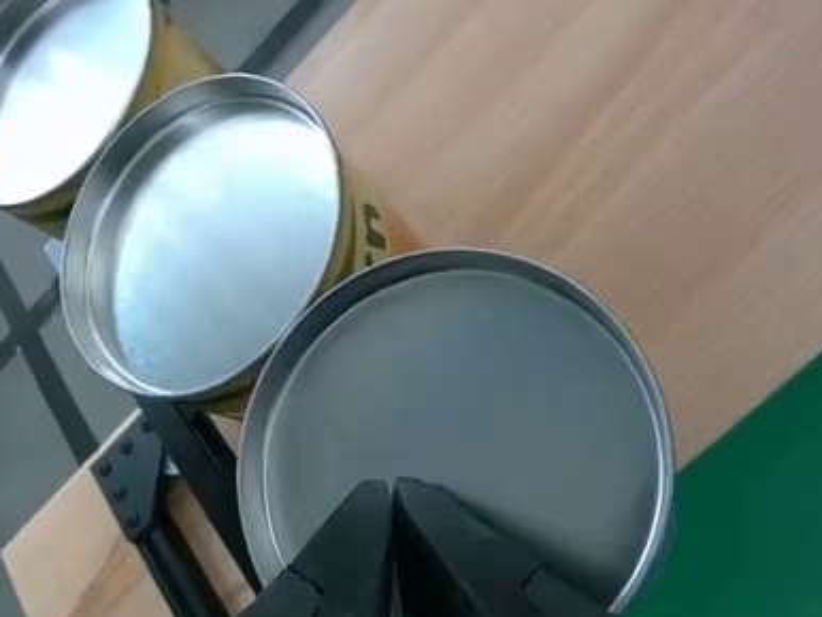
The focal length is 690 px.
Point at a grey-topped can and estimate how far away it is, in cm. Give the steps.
Pixel: (458, 375)
Edges: (250, 406), (670, 439)
Size in pixels = sqrt((670 - 250)^2 + (439 - 406)^2) = 421 px
Actual size: about 6.6 cm
Depth = focal length * actual size / size in pixels = 690 * 6.6 / 421 = 10.8 cm
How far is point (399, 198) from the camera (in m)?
0.227
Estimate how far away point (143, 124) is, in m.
0.143
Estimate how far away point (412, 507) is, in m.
0.093
